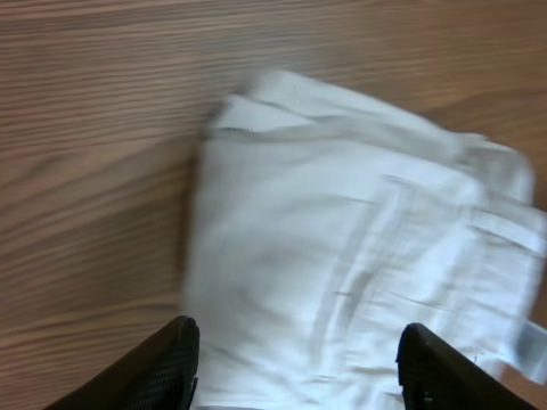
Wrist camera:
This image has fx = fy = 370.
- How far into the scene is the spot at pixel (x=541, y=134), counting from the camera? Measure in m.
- roughly 0.328 m
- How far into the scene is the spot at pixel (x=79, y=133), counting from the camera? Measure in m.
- roughly 0.277 m
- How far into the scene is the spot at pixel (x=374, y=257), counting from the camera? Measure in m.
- roughly 0.240 m
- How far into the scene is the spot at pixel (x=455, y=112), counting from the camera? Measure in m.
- roughly 0.313 m
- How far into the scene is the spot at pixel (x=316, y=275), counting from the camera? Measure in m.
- roughly 0.238 m
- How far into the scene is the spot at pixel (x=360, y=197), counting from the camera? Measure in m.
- roughly 0.234 m
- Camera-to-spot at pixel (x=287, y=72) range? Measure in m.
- roughly 0.281 m
